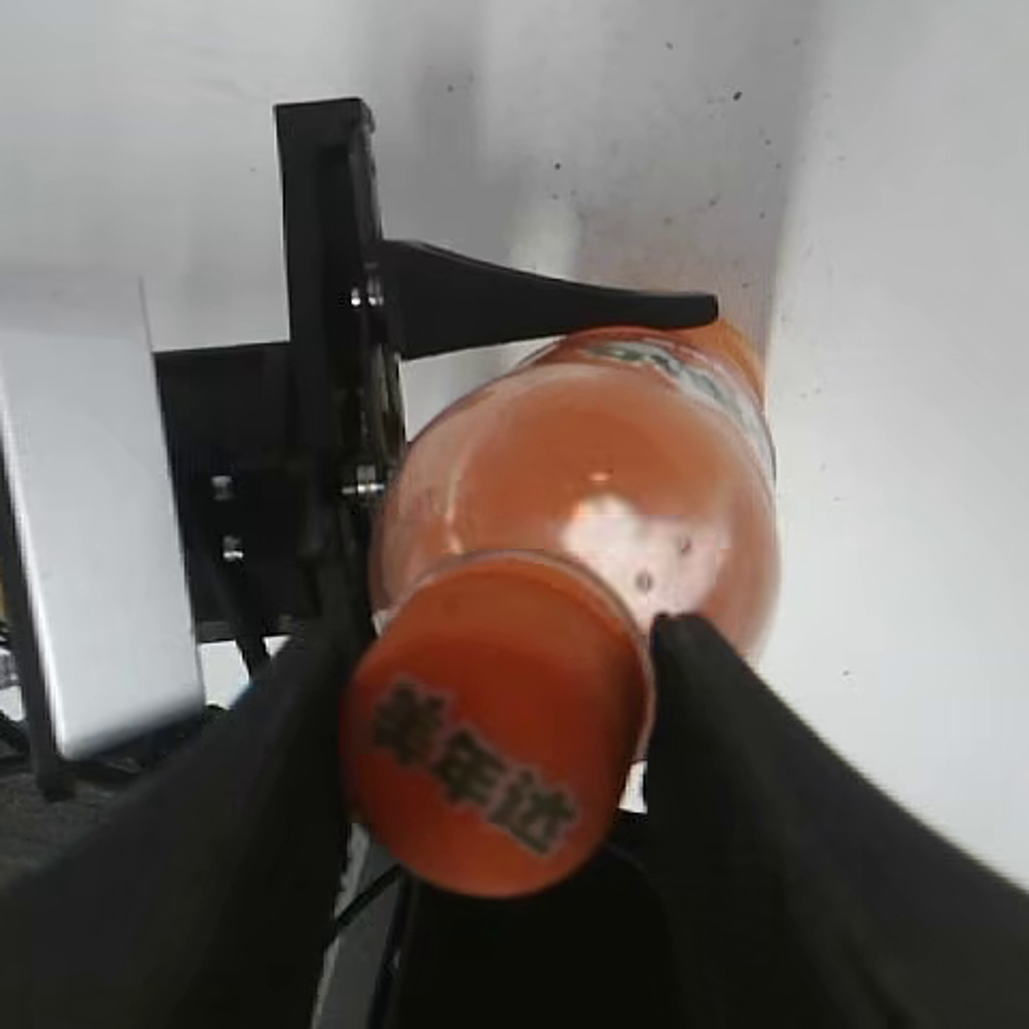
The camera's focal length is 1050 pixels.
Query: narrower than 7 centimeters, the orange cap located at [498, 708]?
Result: Yes.
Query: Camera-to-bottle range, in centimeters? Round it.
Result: 14
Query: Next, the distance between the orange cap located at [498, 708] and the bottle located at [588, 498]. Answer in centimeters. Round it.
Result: 5
